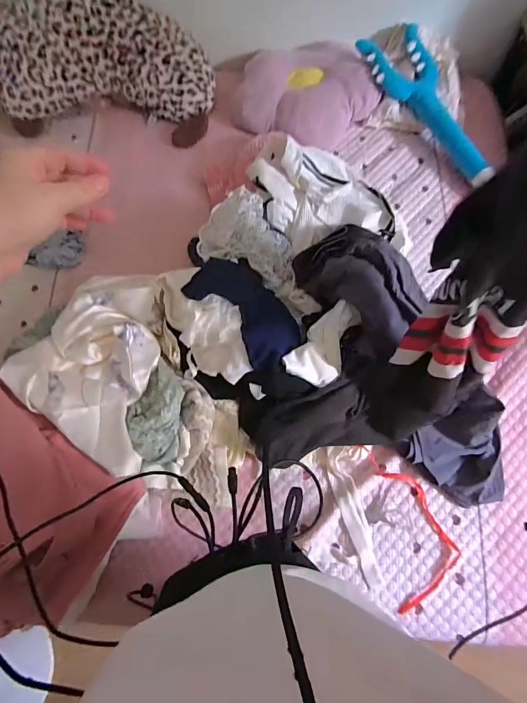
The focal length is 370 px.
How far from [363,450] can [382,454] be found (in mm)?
43

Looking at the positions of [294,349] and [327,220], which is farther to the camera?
[327,220]

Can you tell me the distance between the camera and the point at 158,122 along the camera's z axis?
44.73 inches

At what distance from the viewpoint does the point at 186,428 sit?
2.398ft

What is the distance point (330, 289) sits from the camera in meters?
0.84

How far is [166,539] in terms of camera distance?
0.73 meters

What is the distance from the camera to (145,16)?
3.342 feet

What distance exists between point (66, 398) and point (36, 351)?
141 mm

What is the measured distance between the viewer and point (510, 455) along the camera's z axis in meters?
0.77

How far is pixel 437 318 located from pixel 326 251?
1.010ft

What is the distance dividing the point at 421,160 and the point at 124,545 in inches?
47.63

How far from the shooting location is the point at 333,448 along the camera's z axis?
2.469 feet

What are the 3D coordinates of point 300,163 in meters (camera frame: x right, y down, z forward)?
(0.089, -0.451, 0.890)

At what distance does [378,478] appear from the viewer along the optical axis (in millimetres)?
755

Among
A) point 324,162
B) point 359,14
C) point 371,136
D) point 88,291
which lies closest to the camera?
point 88,291

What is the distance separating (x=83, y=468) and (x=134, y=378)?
0.18 meters

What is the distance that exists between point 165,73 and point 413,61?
70.7 centimetres

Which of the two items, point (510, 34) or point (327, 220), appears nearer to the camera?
point (327, 220)

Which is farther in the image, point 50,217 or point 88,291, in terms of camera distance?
point 88,291

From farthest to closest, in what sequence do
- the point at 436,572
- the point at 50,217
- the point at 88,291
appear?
the point at 88,291 > the point at 436,572 > the point at 50,217

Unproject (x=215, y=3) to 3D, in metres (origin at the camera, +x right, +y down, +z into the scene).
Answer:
(-0.170, -1.242, 1.325)

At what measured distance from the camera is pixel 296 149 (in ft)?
2.96

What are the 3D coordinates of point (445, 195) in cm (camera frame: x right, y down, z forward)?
(49.1, -42.1, 99.9)
